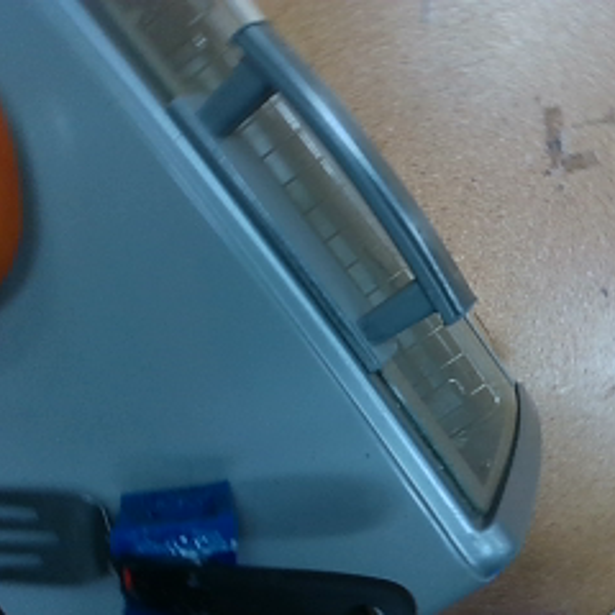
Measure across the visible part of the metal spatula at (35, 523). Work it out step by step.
True size ~ 3.9 cm
Edges: (35, 490), (35, 582)
Size in the image = 582 - 490 = 92 px
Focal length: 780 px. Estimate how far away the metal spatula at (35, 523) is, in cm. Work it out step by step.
Distance = focal length * true size / size in the image = 780 * 3.9 / 92 = 33.1 cm
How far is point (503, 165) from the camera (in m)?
0.527
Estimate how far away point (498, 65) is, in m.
0.519
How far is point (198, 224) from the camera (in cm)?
29.8
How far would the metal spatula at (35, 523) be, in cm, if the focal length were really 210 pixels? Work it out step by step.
Distance = focal length * true size / size in the image = 210 * 3.9 / 92 = 8.9 cm
